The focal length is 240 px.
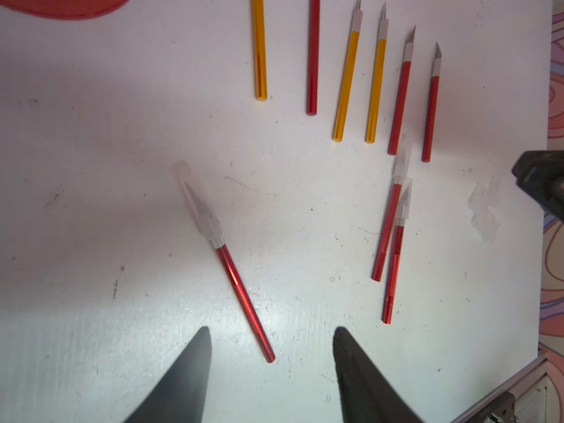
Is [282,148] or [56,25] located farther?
[282,148]

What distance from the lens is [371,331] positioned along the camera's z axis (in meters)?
0.242

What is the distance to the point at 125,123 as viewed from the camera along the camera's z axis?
128 mm

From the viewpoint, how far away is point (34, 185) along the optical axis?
110mm

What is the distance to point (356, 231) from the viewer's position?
0.227 meters

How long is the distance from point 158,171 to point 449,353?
0.399 m

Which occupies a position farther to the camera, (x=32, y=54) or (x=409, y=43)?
(x=409, y=43)

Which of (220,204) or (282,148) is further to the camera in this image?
(282,148)

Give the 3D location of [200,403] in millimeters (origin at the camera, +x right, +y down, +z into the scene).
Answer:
(-28, 62, 82)

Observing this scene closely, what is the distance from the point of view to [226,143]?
159 millimetres

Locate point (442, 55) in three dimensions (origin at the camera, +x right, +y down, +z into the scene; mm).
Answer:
(194, -177, 293)

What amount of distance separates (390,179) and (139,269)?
9.27 inches

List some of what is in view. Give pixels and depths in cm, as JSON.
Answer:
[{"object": "cap", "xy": [201, 205], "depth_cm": 15.2}, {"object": "lone knife", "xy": [237, 291], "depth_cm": 16.0}]

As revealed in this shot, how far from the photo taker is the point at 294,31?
184mm

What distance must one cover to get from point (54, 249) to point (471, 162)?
0.446 metres

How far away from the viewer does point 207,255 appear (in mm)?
155

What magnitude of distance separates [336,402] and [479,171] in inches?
13.56

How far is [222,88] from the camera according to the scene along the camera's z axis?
15.6 centimetres
